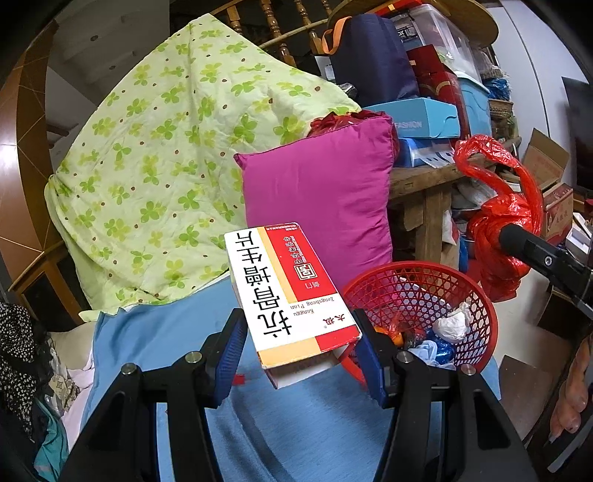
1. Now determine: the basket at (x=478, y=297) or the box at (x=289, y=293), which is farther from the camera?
The basket.
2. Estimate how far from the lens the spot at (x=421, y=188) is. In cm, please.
Approx. 45.0 centimeters.
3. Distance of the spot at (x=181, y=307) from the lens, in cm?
Approx. 69.3 centimeters.
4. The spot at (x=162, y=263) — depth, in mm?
Approx. 842 millimeters.
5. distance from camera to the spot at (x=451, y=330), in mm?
Approx. 267 millimeters.
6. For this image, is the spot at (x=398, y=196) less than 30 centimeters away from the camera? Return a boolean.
False
